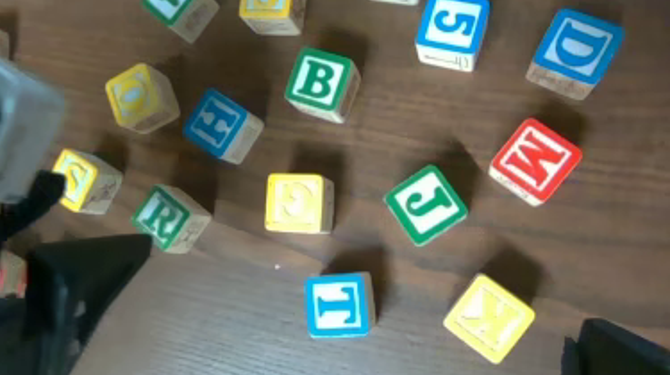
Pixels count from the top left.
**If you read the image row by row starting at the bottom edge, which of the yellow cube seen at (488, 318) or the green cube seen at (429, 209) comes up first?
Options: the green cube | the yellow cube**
the yellow cube

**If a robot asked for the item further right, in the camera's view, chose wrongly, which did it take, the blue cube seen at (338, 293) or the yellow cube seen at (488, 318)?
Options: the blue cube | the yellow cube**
the blue cube

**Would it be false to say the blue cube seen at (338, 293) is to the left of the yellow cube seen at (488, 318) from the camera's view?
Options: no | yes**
no

